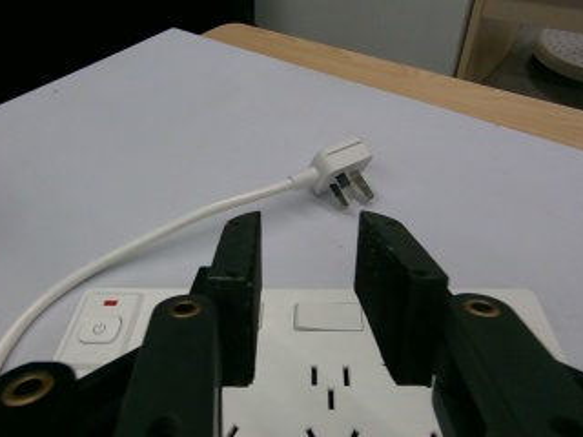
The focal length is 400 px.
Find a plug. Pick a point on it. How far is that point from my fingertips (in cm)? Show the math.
Where the fingertips would meet: pixel (307, 241), depth ~ 11.2 cm
Plug: pixel (339, 161), depth ~ 23.9 cm
Forward = object depth - fingertip depth = 23.9 - 11.2 = 12.7 cm
Right of the fingertips ~ 2.9 cm
Down from the fingertips ~ -4.1 cm
Distance = sqrt(forward**2 + right**2 + down**2) = sqrt(12.7**2 + 2.9**2 + (-4.1)**2) = 13.7 cm
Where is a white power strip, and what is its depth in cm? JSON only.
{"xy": [323, 392], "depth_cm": 15.2}
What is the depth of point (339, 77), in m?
0.379
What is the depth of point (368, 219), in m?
0.106
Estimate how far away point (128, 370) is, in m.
0.068
